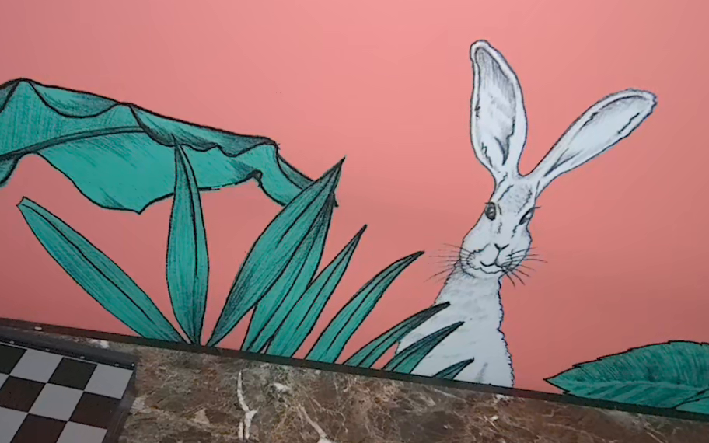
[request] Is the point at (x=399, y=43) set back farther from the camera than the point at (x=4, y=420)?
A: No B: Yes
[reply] B: Yes
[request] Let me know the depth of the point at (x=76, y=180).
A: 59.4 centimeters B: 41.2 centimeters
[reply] B: 41.2 centimeters
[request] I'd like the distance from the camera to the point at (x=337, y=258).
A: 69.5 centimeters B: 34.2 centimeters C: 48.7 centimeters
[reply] C: 48.7 centimeters
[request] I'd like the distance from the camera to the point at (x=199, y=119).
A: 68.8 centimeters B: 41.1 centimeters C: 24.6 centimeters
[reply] B: 41.1 centimeters
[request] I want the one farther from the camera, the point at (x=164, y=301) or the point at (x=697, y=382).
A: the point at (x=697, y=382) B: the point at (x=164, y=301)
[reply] A: the point at (x=697, y=382)
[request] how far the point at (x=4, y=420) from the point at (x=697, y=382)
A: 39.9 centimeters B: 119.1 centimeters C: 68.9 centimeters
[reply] C: 68.9 centimeters
